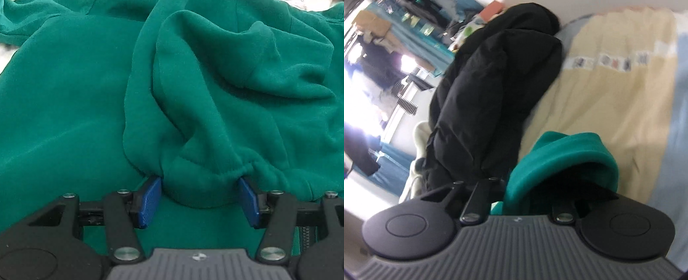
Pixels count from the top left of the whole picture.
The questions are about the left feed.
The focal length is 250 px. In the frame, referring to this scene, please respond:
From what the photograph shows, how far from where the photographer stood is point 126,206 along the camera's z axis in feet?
0.34

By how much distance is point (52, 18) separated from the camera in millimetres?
238

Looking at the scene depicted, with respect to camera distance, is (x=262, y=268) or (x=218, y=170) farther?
(x=218, y=170)

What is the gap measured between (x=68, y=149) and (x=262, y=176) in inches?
5.12

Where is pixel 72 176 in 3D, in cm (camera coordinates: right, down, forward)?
(-6.4, 2.3, 14.8)

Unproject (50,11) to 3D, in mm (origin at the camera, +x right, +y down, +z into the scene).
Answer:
(-170, -167, 271)

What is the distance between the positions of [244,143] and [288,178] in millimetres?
40

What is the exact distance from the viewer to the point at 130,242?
70mm

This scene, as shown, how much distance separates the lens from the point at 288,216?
7.9cm

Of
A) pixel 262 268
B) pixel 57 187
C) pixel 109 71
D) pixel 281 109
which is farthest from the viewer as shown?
pixel 109 71

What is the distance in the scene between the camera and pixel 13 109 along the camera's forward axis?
16.5 cm

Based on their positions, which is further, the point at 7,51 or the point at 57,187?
the point at 7,51

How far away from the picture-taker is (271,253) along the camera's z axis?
0.06 m

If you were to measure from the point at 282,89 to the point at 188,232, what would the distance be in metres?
0.13

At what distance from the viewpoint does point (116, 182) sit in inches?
6.16

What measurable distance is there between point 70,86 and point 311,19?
30.9 centimetres

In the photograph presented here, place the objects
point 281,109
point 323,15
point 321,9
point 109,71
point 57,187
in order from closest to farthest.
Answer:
point 57,187 → point 281,109 → point 109,71 → point 323,15 → point 321,9

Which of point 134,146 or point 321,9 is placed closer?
point 134,146

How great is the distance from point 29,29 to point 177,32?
0.21 meters

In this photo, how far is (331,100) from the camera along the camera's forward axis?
0.620 ft

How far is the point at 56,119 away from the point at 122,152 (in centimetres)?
6.2

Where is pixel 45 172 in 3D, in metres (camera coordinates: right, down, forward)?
(-0.082, 0.022, 0.143)

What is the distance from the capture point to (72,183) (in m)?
0.15
